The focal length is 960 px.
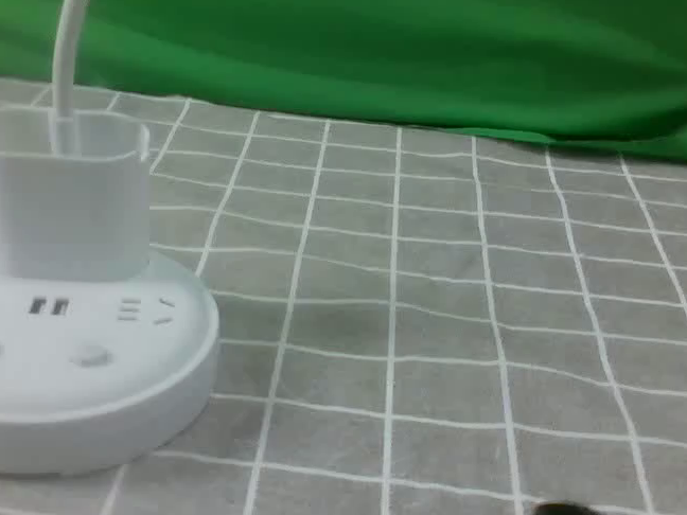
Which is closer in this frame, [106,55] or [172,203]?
[172,203]

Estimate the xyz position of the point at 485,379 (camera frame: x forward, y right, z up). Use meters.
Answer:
(0.421, 0.062, -0.054)

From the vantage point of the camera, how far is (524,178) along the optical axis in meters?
0.61

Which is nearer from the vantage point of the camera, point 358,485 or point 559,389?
point 358,485

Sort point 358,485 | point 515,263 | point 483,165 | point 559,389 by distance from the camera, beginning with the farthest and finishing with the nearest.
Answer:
point 483,165
point 515,263
point 559,389
point 358,485

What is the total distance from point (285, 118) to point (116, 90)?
120 mm

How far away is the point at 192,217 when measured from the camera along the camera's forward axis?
517 mm

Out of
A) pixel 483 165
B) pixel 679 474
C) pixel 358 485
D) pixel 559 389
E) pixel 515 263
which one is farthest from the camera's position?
pixel 483 165

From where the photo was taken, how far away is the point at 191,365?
36.0 centimetres

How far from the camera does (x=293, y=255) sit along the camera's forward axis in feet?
1.62

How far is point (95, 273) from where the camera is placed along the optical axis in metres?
0.40

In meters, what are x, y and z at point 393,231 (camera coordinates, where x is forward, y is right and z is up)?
(0.530, 0.027, 0.014)

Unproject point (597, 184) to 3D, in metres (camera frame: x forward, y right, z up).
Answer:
(0.615, 0.159, 0.045)

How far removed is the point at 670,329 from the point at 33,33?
1.476ft

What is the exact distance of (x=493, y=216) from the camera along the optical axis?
560 millimetres

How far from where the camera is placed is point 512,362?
0.43m

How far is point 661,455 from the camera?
1.284ft

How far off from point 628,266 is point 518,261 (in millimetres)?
61

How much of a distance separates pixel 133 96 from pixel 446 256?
267 mm

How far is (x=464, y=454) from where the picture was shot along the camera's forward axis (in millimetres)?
376

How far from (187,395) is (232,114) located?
0.33 meters

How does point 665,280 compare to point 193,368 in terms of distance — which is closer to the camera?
point 193,368

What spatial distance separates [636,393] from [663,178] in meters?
0.25
